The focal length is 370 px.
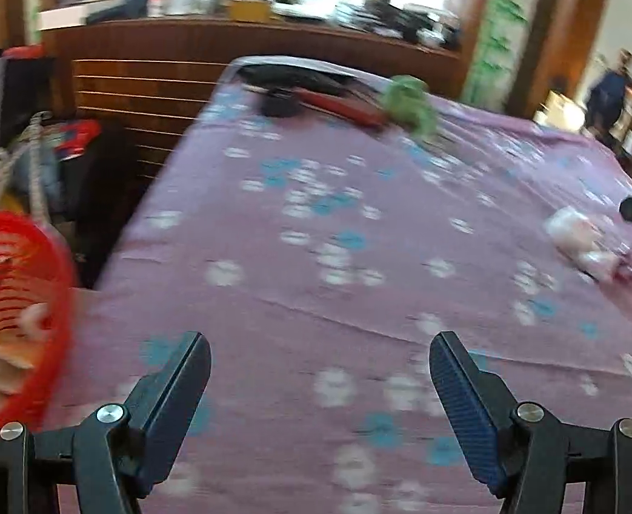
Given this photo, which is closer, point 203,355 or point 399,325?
point 203,355

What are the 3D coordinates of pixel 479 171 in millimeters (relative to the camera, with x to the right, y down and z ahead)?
(229, -118, 476)

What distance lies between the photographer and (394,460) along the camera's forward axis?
0.187 metres

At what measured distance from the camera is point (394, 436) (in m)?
0.198

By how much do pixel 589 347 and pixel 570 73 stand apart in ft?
16.773

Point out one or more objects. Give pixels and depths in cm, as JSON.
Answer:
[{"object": "pink-clothed worktop", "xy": [323, 230], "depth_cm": 33.0}]

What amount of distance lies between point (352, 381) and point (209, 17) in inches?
35.18

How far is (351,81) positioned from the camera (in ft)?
2.024

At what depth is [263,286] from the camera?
270 mm

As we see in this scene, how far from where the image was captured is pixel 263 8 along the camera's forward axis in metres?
0.728

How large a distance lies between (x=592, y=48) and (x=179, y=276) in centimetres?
550.9

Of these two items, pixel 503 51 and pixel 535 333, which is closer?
pixel 535 333

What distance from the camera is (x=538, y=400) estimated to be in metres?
0.222

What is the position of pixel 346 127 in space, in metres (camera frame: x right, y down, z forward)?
(0.044, -0.185, 0.510)

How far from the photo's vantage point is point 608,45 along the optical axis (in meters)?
3.131

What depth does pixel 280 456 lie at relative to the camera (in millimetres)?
182

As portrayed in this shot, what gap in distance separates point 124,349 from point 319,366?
0.124 metres
